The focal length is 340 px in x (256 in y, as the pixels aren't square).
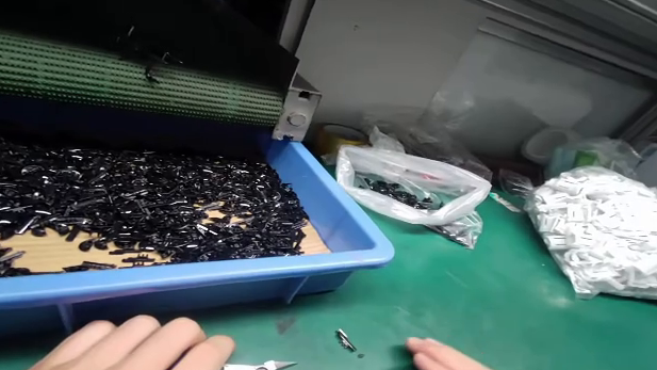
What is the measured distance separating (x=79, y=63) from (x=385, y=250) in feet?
1.066

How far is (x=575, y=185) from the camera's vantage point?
0.513m

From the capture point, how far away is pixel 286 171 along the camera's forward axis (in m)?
0.422

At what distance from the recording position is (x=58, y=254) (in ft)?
0.776

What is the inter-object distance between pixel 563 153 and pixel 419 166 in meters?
0.440

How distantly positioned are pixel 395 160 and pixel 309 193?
15.3 centimetres

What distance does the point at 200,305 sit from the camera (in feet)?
0.784

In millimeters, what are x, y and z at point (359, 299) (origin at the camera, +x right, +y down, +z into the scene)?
(27, 133, 298)

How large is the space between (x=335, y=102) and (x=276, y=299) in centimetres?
43.3

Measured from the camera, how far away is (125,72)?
0.987 feet

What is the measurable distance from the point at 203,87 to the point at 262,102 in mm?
62

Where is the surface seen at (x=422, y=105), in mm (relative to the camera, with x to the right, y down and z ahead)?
(174, -194, 641)

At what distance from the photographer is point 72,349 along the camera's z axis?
0.161m

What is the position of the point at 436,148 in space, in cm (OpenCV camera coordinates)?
(19.2, -8.7, 61.8)

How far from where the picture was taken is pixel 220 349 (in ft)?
0.594

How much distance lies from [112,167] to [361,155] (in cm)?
29.8

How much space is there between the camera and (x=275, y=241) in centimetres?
30.8

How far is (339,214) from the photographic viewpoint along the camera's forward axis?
31.8 cm
